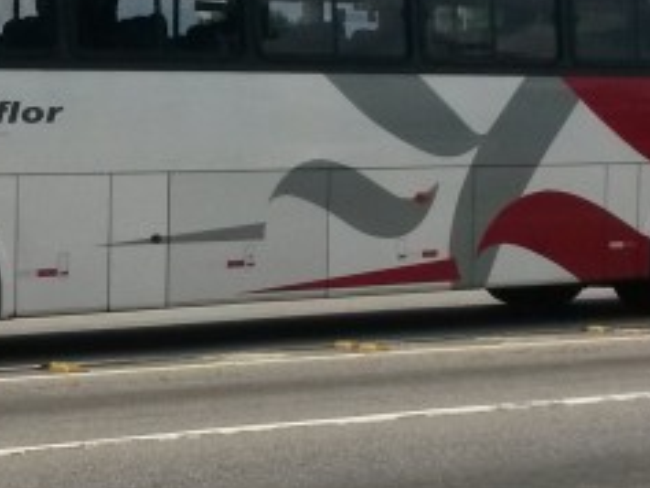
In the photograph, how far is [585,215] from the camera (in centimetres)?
1476

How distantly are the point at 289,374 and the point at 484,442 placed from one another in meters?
2.82

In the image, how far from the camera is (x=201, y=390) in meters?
10.4

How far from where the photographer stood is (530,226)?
47.2 ft

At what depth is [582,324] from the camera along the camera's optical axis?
14925mm

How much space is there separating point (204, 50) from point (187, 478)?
18.4 ft

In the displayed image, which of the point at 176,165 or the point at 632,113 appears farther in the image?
the point at 632,113

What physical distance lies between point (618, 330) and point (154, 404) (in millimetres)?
5780

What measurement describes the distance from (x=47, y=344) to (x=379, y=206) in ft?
10.0

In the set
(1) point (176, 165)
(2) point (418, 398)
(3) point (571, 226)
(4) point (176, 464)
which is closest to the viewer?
(4) point (176, 464)

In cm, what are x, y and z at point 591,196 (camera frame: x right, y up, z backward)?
(243, 45, -1476)

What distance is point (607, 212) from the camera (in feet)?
48.9

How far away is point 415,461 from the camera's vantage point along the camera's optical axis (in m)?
8.12

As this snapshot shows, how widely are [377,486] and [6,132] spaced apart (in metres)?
5.16

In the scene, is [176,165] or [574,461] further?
[176,165]

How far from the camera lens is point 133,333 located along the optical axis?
47.3ft

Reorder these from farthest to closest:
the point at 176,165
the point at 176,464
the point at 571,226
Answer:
the point at 571,226 → the point at 176,165 → the point at 176,464

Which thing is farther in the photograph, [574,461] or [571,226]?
[571,226]

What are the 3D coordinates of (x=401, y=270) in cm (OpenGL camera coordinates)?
(65, -22, -1360)

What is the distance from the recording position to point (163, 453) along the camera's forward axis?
818cm

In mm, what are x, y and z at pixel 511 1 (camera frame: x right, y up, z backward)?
(1655, 2166, -14203)

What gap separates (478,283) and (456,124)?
143cm

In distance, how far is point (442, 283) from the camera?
13.9m
